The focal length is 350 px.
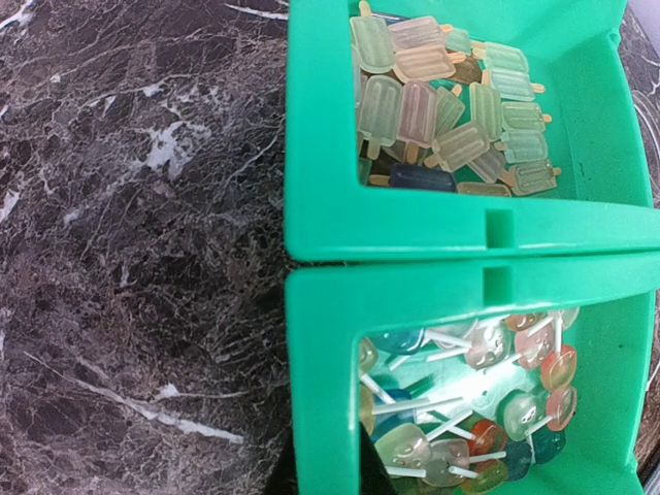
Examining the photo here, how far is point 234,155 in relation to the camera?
0.160 metres

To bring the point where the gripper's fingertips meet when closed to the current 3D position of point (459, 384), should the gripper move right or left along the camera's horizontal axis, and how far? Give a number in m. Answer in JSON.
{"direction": "right", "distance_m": 0.055}

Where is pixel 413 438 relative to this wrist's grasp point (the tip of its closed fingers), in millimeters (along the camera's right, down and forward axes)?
(33, 19, 27)

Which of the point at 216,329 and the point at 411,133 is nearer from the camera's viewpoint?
the point at 411,133

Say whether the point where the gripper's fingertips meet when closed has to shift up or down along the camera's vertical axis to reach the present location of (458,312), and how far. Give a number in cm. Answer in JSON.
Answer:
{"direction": "up", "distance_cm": 4.4}

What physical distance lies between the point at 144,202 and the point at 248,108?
67 millimetres

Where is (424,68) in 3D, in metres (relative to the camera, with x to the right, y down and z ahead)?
(0.043, -0.075, 0.130)

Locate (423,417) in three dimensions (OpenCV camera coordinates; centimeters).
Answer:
(4.1, 6.7, 12.7)

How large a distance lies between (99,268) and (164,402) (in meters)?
0.068

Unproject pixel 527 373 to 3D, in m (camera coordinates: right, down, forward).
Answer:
(0.095, 0.058, 0.138)

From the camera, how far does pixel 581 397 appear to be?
138mm

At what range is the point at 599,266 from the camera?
61mm

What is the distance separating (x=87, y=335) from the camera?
135mm

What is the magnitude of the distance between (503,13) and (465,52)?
0.031 meters

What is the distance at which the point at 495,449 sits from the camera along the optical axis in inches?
5.06

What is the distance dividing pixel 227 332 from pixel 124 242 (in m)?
0.063

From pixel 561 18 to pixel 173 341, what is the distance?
24.5cm

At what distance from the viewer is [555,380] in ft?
0.448

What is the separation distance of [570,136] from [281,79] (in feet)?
0.514

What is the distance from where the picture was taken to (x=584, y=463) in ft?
0.407

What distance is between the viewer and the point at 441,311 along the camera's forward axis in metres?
0.054

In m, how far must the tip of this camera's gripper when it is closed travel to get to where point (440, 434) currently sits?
0.063

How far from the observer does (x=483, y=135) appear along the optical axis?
0.442 feet

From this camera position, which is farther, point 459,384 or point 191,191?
point 191,191
